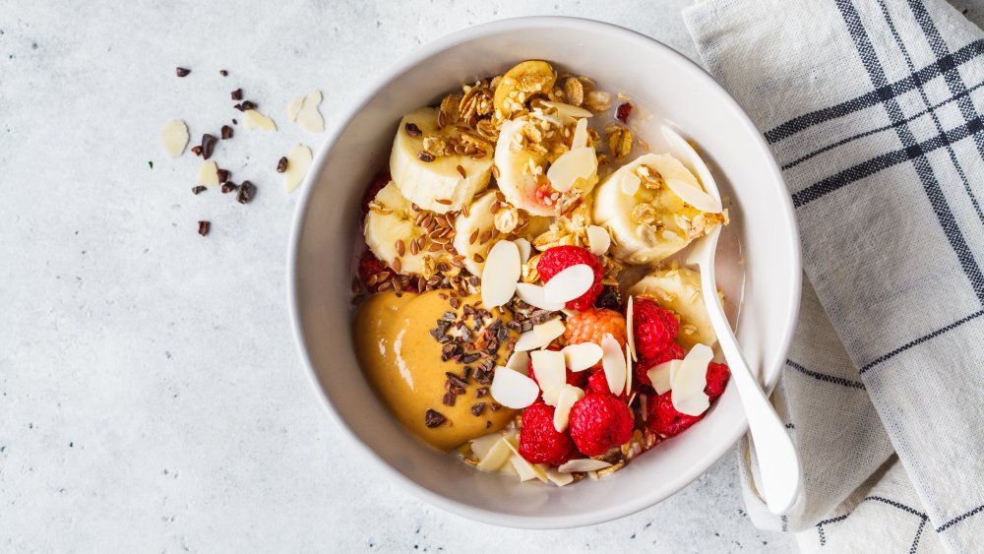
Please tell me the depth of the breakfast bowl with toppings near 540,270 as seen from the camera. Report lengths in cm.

Around 31.4cm

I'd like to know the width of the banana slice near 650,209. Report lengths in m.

Around 0.033m

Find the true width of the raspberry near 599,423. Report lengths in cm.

Around 1.8cm

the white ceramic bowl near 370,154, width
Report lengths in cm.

Around 15.2cm

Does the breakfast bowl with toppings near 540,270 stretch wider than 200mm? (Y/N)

N

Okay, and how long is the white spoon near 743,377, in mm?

Around 115mm

